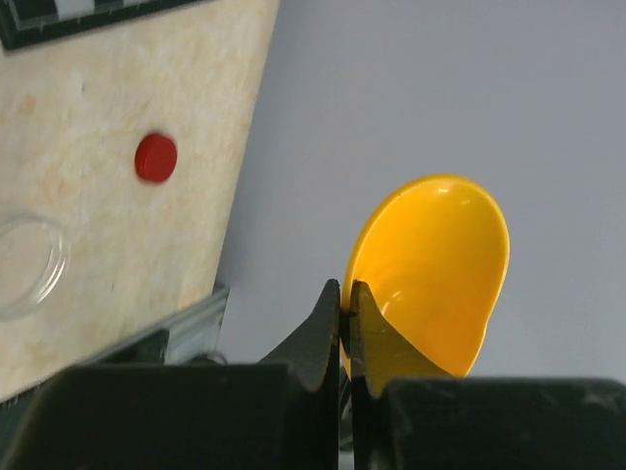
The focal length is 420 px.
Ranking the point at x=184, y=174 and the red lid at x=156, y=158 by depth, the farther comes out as the point at x=184, y=174.
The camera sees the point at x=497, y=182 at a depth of 72.0 cm.
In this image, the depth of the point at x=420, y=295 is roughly 15.9 cm.
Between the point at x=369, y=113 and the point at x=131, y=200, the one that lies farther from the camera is the point at x=369, y=113.
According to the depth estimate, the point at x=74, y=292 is 47.2 cm from the camera.
